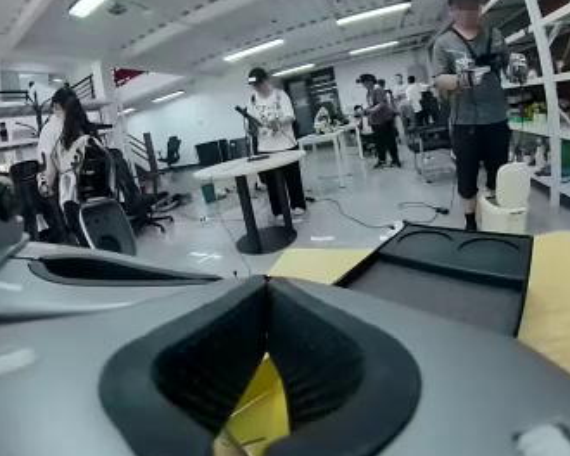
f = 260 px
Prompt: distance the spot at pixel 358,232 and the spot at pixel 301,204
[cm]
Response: 151

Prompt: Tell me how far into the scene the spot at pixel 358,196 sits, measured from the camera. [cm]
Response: 540

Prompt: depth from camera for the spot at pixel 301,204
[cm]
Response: 514

